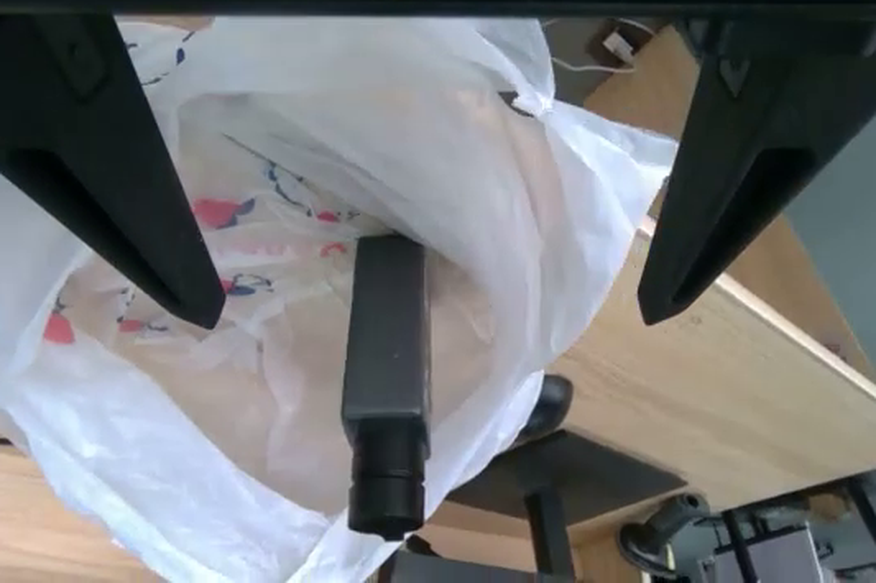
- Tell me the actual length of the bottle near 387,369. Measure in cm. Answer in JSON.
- {"result_cm": 14}
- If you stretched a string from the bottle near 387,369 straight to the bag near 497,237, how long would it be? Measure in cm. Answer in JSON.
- {"result_cm": 7}
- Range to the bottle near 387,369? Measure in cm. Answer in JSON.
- {"result_cm": 23}
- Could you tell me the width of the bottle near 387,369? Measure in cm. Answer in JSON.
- {"result_cm": 4}
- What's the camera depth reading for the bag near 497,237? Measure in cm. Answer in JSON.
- {"result_cm": 23}
